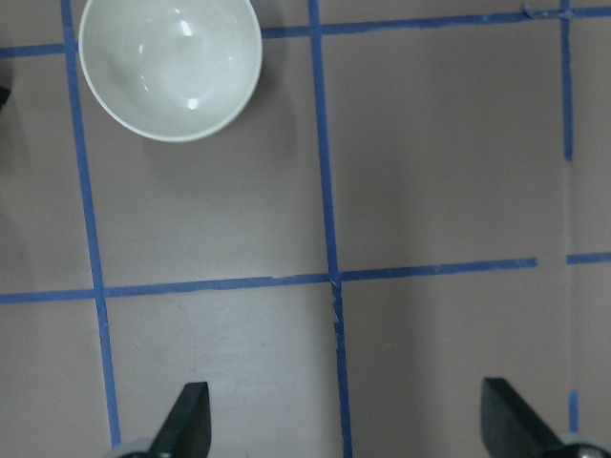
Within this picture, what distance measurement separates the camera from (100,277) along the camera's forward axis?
0.409 m

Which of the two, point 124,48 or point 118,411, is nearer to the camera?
point 124,48

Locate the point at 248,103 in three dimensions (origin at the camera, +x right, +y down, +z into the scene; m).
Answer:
(-0.054, -0.115, 0.401)

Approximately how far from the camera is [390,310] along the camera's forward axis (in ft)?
1.371

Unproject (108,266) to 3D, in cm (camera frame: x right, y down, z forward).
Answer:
(-18.4, 3.3, 40.8)

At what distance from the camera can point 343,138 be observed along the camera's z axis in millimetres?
405

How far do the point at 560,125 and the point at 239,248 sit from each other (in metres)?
0.318

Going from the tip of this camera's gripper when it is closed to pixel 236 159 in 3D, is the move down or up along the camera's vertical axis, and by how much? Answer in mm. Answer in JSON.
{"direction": "up", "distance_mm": 122}

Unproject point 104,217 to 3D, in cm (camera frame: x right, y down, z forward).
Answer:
(-18.6, -1.3, 40.4)

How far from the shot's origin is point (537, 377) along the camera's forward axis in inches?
16.79

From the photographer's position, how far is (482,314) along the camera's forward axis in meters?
0.420

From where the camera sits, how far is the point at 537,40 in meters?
0.402

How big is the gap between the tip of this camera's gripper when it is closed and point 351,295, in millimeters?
258

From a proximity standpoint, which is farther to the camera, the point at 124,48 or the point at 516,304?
the point at 516,304

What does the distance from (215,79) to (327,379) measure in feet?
0.972

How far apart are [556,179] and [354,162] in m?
0.189

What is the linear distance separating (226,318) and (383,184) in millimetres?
192

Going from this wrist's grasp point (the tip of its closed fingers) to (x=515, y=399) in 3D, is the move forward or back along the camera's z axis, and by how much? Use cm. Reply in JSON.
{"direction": "back", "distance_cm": 3.3}

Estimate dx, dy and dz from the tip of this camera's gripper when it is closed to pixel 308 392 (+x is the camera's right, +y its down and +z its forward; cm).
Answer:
(-1.2, 9.7, 26.2)

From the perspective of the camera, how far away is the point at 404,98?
0.404m

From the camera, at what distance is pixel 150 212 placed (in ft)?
1.330

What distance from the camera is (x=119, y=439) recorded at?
16.58 inches

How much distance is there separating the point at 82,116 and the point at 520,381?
1.569 feet

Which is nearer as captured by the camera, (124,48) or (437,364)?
(124,48)

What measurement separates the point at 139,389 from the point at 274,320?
0.143 meters
